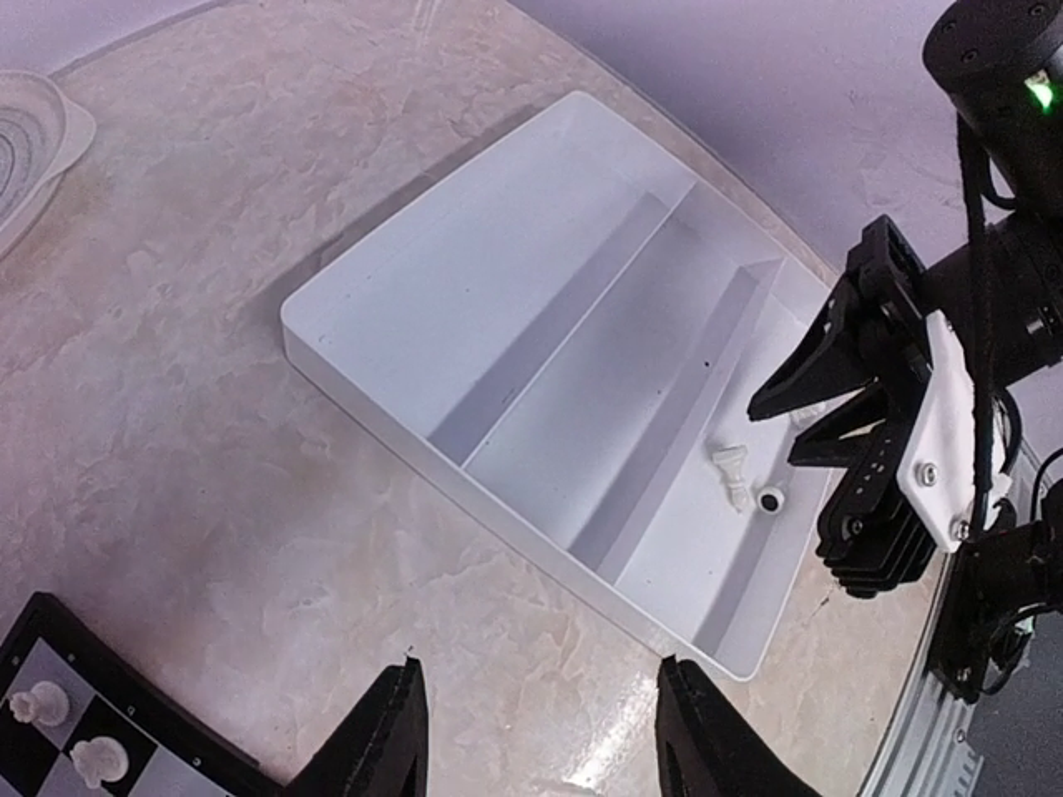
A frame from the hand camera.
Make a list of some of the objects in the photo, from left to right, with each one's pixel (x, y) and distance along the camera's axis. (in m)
- white plastic peg: [98, 761], 0.140 m
- white compartment tray: [570, 336], 0.318 m
- white plastic peg: [729, 462], 0.320 m
- white plastic peg: [803, 417], 0.344 m

